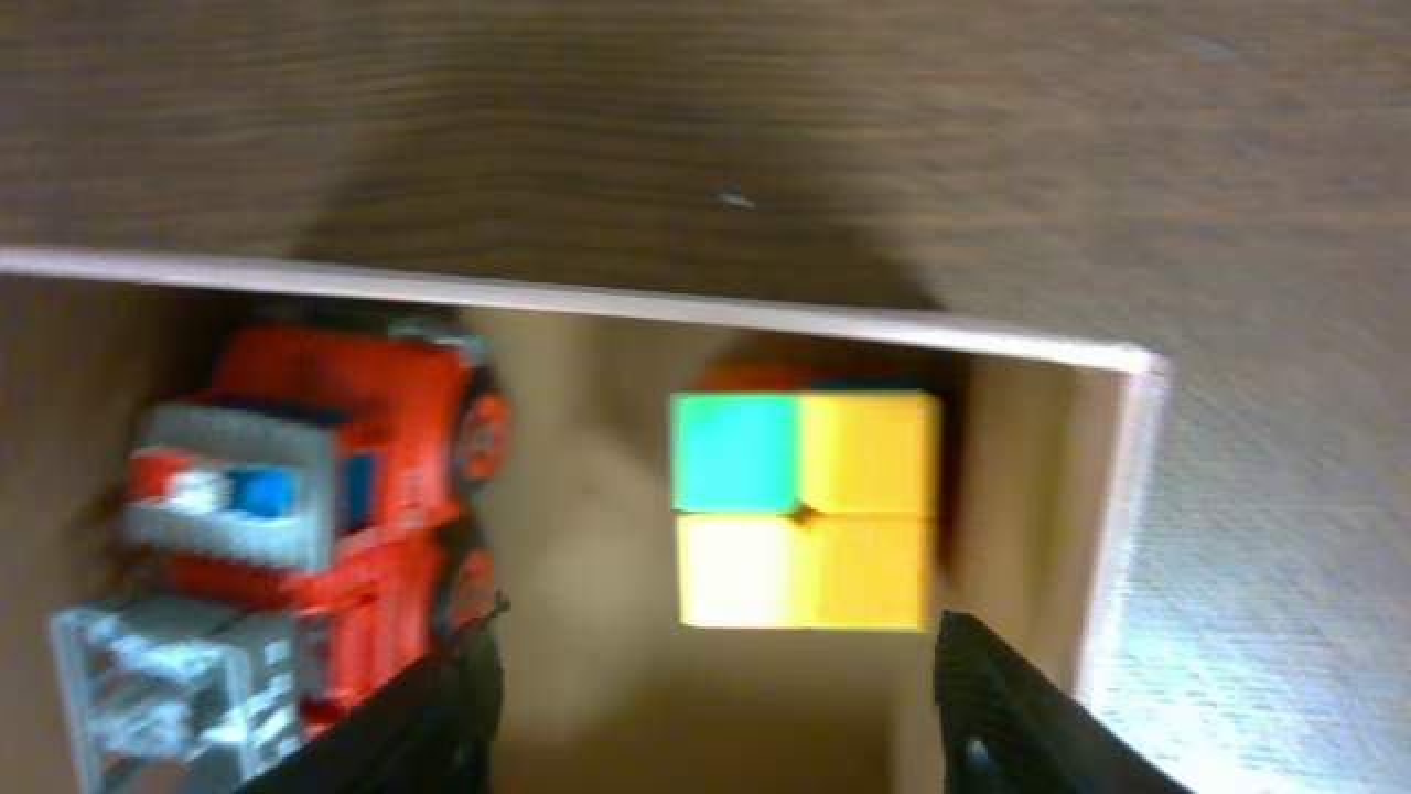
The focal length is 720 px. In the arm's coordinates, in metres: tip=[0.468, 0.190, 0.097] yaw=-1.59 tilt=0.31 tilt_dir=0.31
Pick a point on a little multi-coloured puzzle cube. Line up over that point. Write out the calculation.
Little multi-coloured puzzle cube: pixel (805, 466)
Spot straight below the gripper: (726, 532)
Gap right in the picture ≈ 0.016 m
Gap up in the picture ≈ 0.014 m
Picture right, in the arm's axes = (cos(yaw), sin(yaw)) = (cos(-1.59), sin(-1.59)) = (-0.019, -1.000)
Picture up, in the arm's axes = (-sin(yaw), cos(yaw)) = (1.000, -0.019)
Move = gap right * picture right + gap up * picture up = 0.016 * (-0.019, -1.000) + 0.014 * (1.000, -0.019) = (0.014, -0.016) m
Target = tip + move = (0.468, 0.190) + (0.014, -0.016) = (0.482, 0.174) m
Distance to move = sqrt(0.014^2 + (-0.016)^2) = 0.021 m
Already lined up (within 0.02 m)? 0.021 >= 0.02, so no
